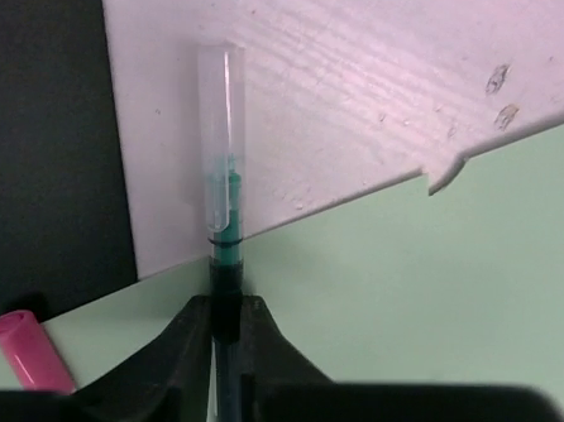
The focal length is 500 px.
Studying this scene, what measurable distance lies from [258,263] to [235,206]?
0.80 inches

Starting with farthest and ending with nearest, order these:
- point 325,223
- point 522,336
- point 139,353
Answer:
1. point 522,336
2. point 325,223
3. point 139,353

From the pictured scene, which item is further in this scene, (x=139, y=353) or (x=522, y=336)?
(x=522, y=336)

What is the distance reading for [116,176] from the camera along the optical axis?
12.8cm

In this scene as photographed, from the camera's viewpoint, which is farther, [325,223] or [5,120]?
[325,223]

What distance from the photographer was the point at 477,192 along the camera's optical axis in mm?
149

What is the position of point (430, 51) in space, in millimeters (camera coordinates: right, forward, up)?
(38, 132, 41)

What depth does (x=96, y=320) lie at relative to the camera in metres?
0.14

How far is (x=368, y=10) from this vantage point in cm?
12.6

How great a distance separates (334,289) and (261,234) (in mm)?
30

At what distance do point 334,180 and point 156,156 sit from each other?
0.05m

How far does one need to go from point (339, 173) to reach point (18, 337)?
10.0 centimetres

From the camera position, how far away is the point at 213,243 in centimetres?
13.7

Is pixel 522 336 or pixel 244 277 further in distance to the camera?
pixel 522 336

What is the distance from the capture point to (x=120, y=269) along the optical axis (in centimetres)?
13.7

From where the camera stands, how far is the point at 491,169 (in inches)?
5.77

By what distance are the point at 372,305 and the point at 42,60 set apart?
0.379ft

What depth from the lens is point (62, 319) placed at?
0.14 meters

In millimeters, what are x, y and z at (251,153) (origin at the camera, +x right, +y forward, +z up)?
(-8, 133, 15)

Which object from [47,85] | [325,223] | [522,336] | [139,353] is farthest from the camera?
[522,336]

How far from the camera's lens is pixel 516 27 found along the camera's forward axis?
13.4 centimetres

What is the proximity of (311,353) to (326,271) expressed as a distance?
31 millimetres

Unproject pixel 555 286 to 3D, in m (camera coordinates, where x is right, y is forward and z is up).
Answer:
(0.090, 0.167, -0.025)
